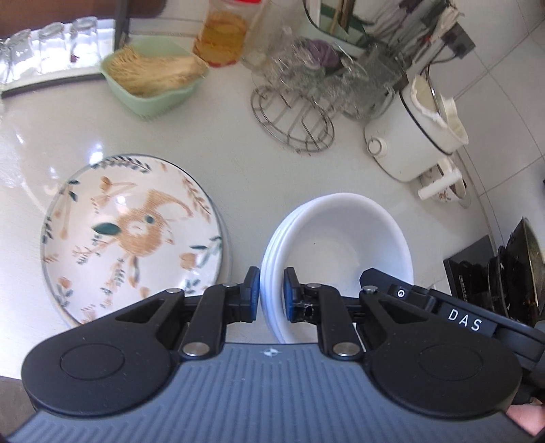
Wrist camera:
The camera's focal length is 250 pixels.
Operator: What's the distance to pixel (329, 183) from the camera position in cm?
Robot: 41.5cm.
Operator: I'd like the distance from the camera to pixel (242, 331). In cm, please.
Robot: 26.2cm.
Operator: Tell me the distance between pixel (271, 174) and pixel (264, 104). In cm, please.
Robot: 15.0cm.
Operator: pixel (476, 298) further than 30cm from cam
Robot: Yes.
Operator: I'd like the distance from the camera to pixel (264, 104). In cm, please.
Robot: 42.9cm.
